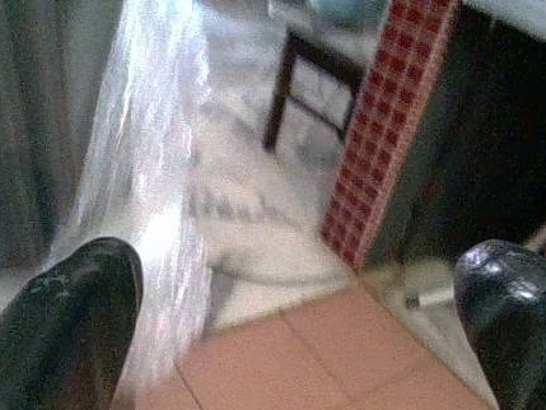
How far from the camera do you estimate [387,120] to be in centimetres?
111.5

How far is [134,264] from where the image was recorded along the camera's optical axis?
0.327 feet

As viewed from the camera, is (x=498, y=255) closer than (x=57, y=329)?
No

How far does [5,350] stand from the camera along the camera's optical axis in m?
0.062

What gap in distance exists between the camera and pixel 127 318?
9.2 cm

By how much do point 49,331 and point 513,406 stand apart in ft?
0.229

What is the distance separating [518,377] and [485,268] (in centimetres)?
2.2

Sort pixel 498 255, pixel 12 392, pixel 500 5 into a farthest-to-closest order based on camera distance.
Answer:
pixel 500 5 > pixel 498 255 > pixel 12 392

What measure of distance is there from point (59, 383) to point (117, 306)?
2.3 centimetres

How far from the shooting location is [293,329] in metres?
1.095

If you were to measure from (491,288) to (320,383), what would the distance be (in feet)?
3.159

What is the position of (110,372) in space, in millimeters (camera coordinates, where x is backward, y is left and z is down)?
(-82, 26, 27)

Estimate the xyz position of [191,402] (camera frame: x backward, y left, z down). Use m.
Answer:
(-0.912, 0.146, 0.354)

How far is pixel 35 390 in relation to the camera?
0.059 meters

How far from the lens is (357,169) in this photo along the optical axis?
1.210m

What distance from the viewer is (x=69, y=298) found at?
72 millimetres

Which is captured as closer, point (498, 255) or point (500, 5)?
point (498, 255)

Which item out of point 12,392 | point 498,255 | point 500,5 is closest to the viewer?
point 12,392

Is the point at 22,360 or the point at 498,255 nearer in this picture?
the point at 22,360

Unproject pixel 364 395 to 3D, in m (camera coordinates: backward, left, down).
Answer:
(-0.989, -0.176, 0.367)

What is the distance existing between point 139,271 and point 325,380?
0.963m

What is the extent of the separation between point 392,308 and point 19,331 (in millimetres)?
1198

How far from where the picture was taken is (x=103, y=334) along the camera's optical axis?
0.078 m
